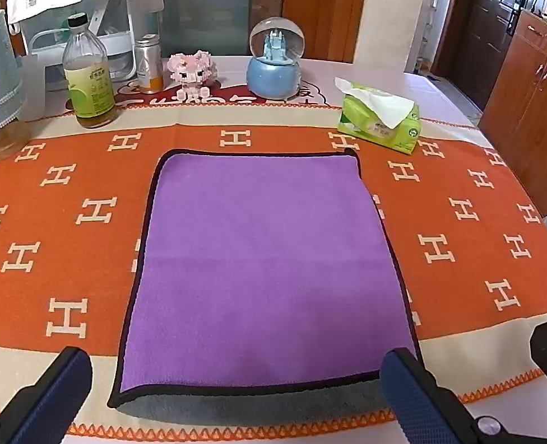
Along the viewing direction, how far away is point [71, 404]? Answer in millimeters. Use a full sentence. The distance between the lens and point [71, 404] is 81mm.
Order point [370, 331] and point [493, 214] by distance to the camera: which is closest? Use a full sentence. Checking point [370, 331] against point [493, 214], the one with less depth is point [370, 331].
Which one is more distant from the lens: point [400, 439] or point [302, 145]? Use a full sentence. Between point [400, 439] and point [302, 145], the object deeper in the scene is point [302, 145].
At what distance from the camera does point [78, 131] appear? Answer in millimeters. Use a full sentence. From the viewpoint of this photo, point [78, 131] is 508mm away.
Guess how far point [463, 203] is from the lens. Answer in millimeters. Use a full sentence. The camera depth at point [463, 203] is 486mm.
Distance from point [370, 331] to point [463, 203]? Answer in millimeters. Use a full sentence. distance from point [463, 203] to point [370, 331] is roughly 295mm
